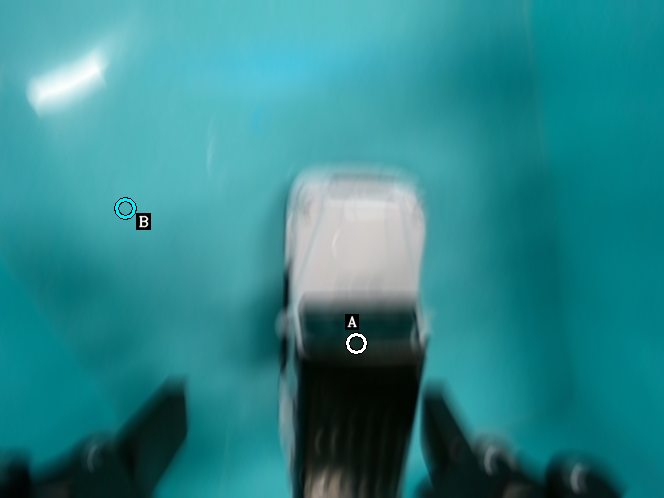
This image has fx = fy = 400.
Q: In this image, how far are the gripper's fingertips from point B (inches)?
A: approximately 4.1 inches
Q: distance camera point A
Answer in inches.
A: approximately 5.1 inches
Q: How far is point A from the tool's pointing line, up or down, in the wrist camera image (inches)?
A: up by 1.3 inches
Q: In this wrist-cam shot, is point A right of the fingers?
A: yes
